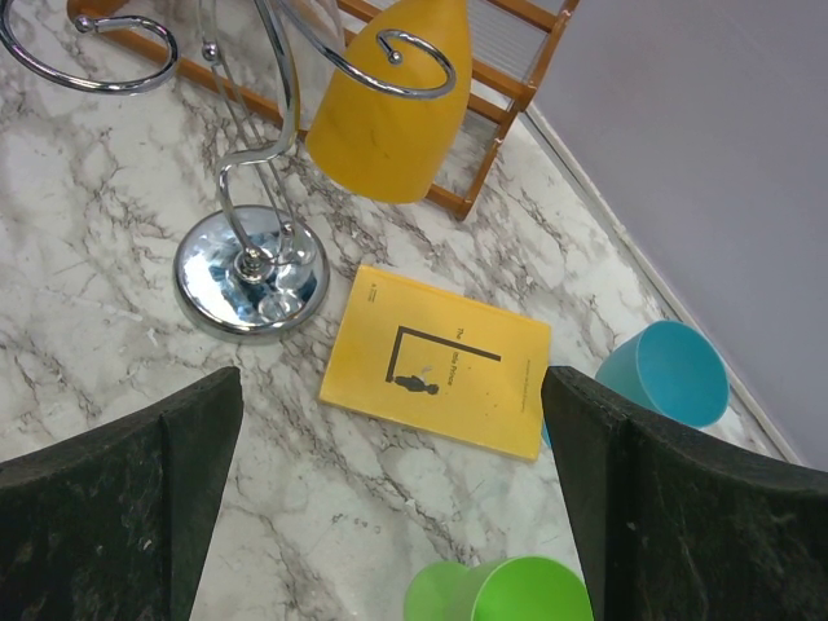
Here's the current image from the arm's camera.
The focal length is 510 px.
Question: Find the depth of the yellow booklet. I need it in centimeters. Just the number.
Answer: 49.8

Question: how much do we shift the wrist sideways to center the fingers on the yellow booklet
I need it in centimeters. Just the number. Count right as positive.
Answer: 2.3

